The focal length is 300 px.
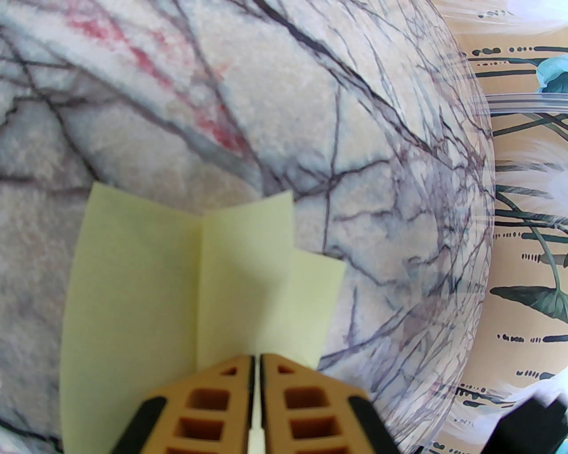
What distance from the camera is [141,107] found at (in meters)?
0.068

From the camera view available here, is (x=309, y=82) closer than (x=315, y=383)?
No

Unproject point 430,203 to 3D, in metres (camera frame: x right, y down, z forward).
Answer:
(0.122, -0.011, 0.182)

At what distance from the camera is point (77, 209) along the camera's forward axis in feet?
0.199

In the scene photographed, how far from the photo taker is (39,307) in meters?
0.055

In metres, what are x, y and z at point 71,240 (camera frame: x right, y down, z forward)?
(-0.044, 0.005, 0.060)

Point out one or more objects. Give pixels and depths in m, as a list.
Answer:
- paper (146, 275): 0.073 m

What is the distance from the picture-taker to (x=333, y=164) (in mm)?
113

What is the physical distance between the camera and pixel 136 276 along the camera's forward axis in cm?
7.1

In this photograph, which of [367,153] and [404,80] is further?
[404,80]

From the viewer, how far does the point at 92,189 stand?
63 millimetres

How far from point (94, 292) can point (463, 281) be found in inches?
14.15

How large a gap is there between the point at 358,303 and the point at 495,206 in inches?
24.54

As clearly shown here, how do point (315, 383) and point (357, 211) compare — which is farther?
point (357, 211)

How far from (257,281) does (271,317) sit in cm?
1.6

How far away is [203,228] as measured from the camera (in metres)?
0.082

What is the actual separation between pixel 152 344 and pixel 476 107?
498 millimetres

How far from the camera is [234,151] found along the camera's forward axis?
0.086 meters
